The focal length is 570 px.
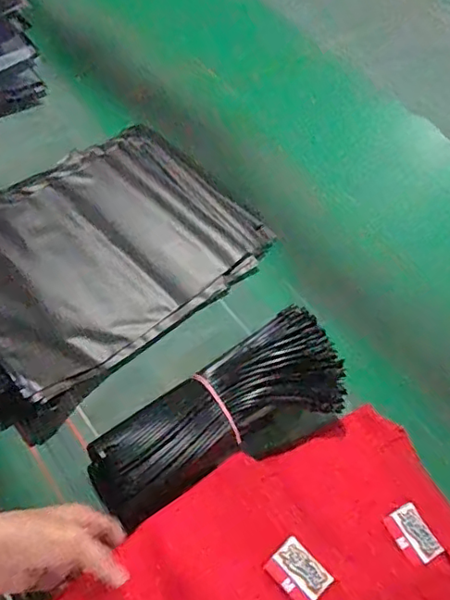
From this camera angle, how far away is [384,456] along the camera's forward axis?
0.601 m

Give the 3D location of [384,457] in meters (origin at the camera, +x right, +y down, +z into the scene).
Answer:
(0.163, 0.164, 0.600)

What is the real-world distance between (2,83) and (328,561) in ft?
2.538

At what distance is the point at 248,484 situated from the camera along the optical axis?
0.564 m

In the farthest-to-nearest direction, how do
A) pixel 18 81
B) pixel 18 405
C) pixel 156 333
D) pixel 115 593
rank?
pixel 18 81 → pixel 156 333 → pixel 18 405 → pixel 115 593

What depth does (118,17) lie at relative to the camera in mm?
847

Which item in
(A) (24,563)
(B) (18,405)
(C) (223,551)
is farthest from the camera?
(B) (18,405)

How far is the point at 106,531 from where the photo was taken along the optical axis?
508 millimetres

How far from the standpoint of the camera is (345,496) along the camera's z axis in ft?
1.892

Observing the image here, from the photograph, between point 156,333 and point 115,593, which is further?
point 156,333

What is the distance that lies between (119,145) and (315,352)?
434 millimetres

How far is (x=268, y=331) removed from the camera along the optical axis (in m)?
0.611

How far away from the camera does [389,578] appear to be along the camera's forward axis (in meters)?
0.538

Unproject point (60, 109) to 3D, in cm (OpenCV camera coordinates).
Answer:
(-26.4, -30.4, 88.8)

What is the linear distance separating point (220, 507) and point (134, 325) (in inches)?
9.37

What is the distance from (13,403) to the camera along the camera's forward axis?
0.592 meters

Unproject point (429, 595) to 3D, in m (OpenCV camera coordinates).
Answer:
(0.185, 0.271, 0.533)

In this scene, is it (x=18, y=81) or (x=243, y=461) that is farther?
(x=18, y=81)

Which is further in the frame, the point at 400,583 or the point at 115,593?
the point at 400,583

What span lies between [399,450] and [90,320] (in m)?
0.374

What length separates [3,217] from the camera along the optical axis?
2.439 ft

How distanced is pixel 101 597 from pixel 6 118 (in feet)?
2.349

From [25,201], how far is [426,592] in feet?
2.126
